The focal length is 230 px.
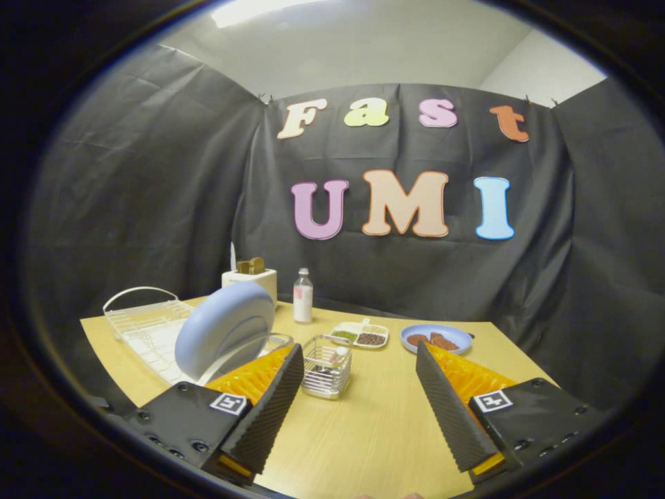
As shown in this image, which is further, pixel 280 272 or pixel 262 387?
pixel 280 272

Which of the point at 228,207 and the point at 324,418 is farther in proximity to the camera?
the point at 228,207

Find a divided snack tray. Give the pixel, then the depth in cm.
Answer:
[360, 335], 58.6 cm

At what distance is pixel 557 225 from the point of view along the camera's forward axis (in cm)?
58.9

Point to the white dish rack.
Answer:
[141,326]

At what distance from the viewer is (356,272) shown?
3.318ft

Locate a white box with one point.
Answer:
(250,278)

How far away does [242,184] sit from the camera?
3.864 ft

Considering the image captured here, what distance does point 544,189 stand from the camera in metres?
0.611

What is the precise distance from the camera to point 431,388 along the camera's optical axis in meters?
0.092

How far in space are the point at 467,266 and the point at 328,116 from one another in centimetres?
110.8

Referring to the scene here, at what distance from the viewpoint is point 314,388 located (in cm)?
32.0

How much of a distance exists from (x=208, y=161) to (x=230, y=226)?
0.423 metres

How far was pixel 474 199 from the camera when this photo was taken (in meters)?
0.796

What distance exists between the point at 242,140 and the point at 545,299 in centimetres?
175.7

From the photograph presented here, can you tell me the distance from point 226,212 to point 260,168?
0.328m

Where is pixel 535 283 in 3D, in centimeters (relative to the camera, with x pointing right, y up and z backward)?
(82.3, -15.2, -64.6)

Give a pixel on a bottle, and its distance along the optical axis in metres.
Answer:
(303, 296), 0.708 metres

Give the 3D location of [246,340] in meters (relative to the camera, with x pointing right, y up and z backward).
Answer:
(-0.120, -0.136, -0.266)

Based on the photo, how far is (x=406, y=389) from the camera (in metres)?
0.321

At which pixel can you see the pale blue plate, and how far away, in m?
(224, 327), 0.224 m

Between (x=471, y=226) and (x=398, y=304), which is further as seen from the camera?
(x=398, y=304)

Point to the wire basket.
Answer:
(326, 365)
